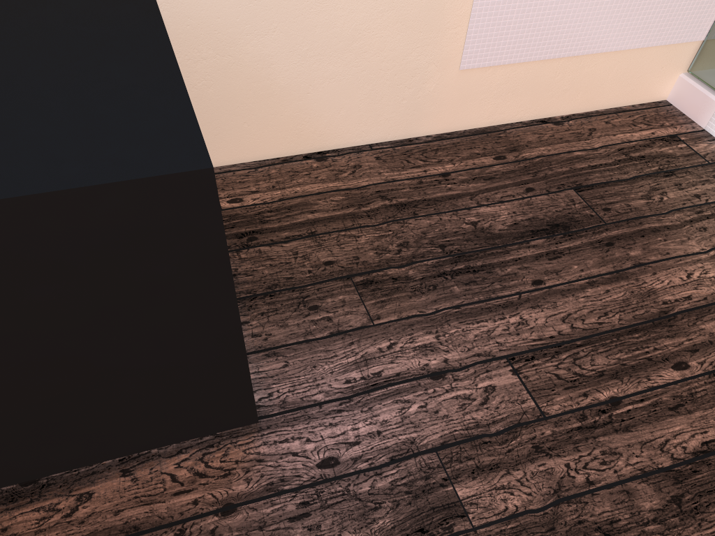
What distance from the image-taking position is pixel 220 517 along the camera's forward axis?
4.45 feet

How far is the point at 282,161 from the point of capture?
7.35 feet

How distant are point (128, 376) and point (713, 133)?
2417 mm

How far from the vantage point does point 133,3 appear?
1.22 metres

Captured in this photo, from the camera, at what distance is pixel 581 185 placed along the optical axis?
7.29ft

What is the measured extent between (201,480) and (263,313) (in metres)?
0.50

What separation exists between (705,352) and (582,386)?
40cm

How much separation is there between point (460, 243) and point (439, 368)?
1.66 feet

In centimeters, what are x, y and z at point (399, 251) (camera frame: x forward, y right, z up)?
(194, 13, 13)

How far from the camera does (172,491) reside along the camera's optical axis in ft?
4.55

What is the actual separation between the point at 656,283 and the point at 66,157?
169 cm

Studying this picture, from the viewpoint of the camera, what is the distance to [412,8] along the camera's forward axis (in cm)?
198

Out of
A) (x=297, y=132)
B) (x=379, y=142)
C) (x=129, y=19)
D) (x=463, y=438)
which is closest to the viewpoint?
(x=129, y=19)

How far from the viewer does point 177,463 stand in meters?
1.43

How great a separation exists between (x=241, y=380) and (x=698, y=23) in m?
2.27

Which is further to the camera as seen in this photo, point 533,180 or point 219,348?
point 533,180

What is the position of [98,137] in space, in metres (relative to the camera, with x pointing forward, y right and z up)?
(0.89, -0.37, 0.22)

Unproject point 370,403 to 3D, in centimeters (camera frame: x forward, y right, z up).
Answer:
(156, 3, -28)

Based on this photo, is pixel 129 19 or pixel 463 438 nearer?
pixel 129 19

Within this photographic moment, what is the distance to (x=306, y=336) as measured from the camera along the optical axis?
1.69 m

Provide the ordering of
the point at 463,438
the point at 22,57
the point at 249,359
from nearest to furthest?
the point at 22,57 < the point at 463,438 < the point at 249,359

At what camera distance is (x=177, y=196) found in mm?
873

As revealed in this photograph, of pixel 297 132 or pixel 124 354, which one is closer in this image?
pixel 124 354
